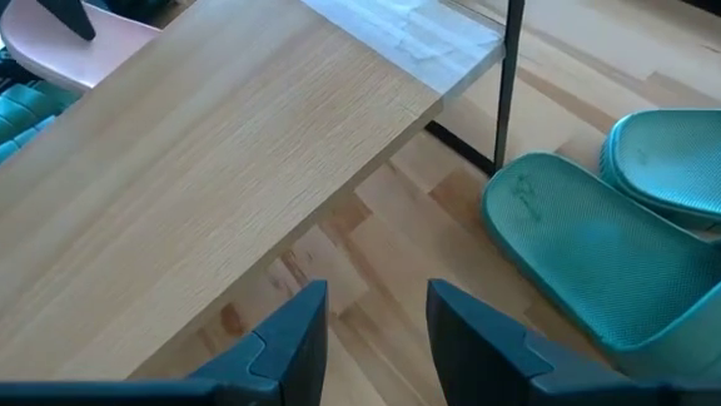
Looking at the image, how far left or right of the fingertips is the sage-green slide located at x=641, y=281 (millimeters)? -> right 176
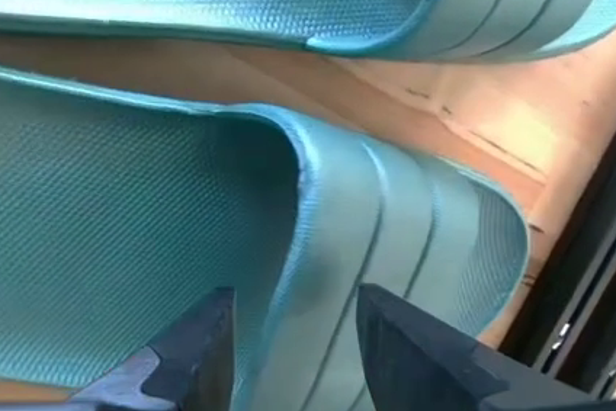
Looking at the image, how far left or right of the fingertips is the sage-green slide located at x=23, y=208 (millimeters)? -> left 78
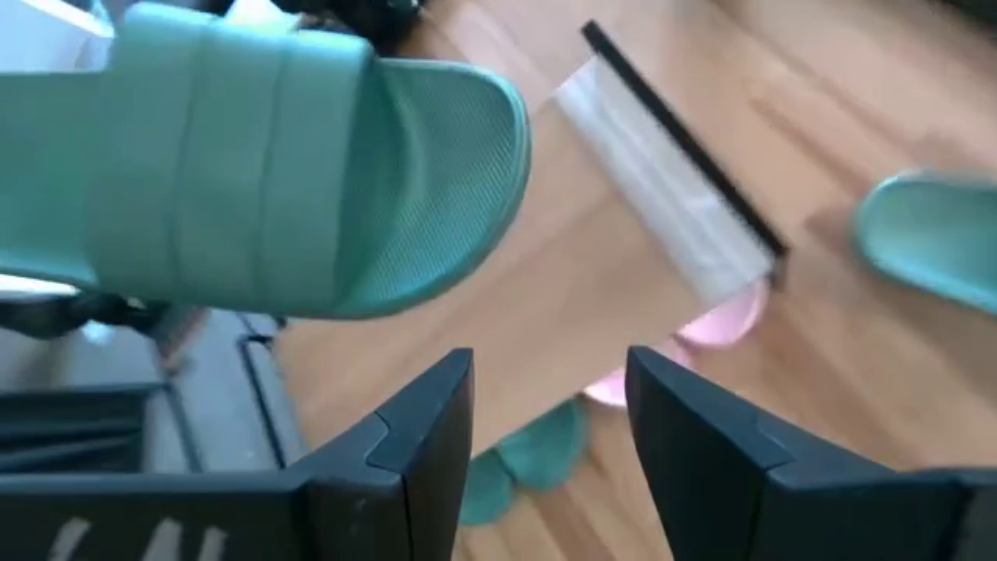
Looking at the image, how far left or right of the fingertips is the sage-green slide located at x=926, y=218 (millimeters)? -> right 298
